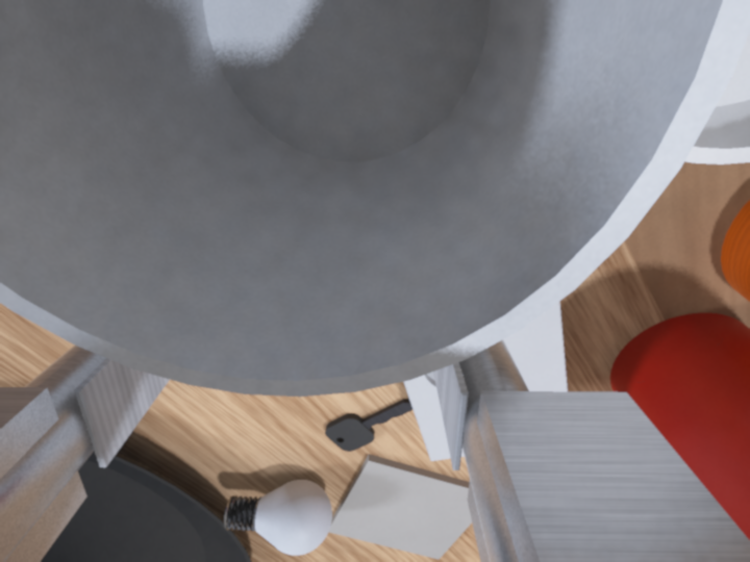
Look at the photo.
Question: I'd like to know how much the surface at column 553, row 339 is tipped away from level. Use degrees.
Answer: 0 deg.

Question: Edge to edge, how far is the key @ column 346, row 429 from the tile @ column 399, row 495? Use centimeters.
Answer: 1.0 centimetres.

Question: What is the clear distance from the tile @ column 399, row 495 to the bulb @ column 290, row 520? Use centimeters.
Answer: 1.0 centimetres.

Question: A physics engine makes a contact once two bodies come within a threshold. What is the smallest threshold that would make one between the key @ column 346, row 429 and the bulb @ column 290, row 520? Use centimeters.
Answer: 2.9 centimetres.

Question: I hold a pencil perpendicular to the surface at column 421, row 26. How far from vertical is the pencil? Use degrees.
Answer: 0 deg.

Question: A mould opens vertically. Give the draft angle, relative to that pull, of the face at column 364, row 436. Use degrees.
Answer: 90 deg.

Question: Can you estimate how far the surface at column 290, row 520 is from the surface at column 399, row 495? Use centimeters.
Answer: 6.2 centimetres.

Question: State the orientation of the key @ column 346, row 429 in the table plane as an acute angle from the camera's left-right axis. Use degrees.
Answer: 37 deg.

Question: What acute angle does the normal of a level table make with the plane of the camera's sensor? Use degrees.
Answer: 59 deg.

